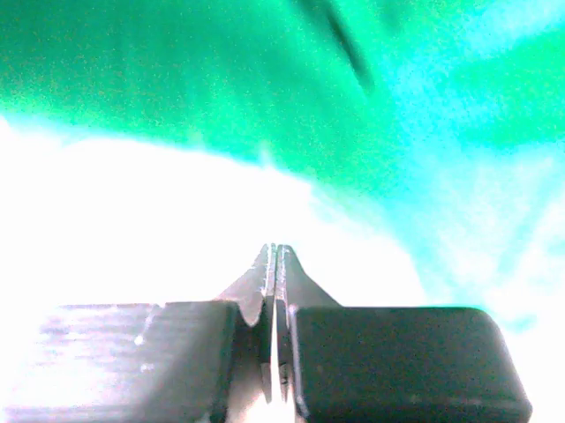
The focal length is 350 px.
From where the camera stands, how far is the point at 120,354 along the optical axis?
3.2 cm

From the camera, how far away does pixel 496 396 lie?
0.097ft

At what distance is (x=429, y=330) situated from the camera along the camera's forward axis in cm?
3.3

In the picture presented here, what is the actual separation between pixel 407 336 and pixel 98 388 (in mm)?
29

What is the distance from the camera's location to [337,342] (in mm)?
33

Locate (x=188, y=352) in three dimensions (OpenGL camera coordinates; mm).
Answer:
(-9, -13, -32)

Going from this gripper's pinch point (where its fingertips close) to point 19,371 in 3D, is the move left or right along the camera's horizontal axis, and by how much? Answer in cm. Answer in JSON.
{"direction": "left", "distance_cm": 2.1}

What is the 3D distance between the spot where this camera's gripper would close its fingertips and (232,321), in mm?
110

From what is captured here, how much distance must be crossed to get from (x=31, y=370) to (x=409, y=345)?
35 mm

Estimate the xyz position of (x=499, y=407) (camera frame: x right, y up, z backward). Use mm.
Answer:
(18, -17, -29)

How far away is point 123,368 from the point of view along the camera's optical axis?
0.031 metres

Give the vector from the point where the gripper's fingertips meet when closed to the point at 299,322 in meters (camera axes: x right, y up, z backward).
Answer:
(0.004, 0.006, 0.113)

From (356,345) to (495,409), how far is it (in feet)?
0.041

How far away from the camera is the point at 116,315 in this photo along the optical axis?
3.4 centimetres

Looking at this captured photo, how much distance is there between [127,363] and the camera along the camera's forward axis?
1.24 inches

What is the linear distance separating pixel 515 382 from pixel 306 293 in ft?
0.207

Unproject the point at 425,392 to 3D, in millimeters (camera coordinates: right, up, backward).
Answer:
(12, -16, -30)

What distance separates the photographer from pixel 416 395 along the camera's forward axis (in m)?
0.030

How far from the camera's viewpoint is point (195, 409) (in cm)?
3.0
